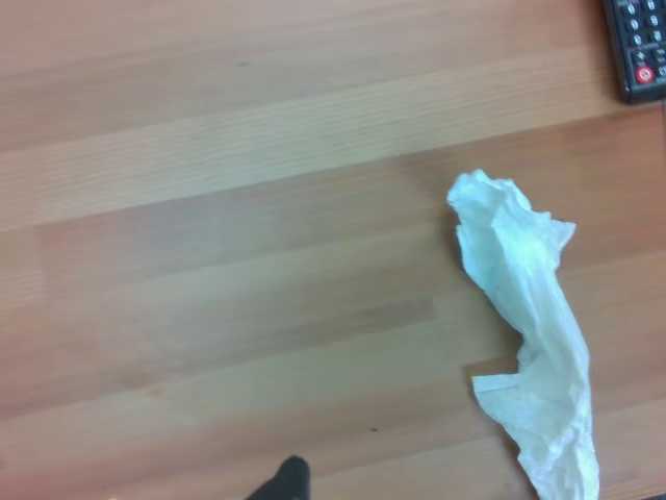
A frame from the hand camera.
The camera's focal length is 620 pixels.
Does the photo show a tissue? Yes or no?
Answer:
yes
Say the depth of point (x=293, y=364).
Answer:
336 mm
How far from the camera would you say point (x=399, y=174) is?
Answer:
348 mm
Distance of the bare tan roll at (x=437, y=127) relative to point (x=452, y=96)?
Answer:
I don't see a bare tan roll.
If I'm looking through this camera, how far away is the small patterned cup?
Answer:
I can't answer that: there isn't a small patterned cup in the photo.
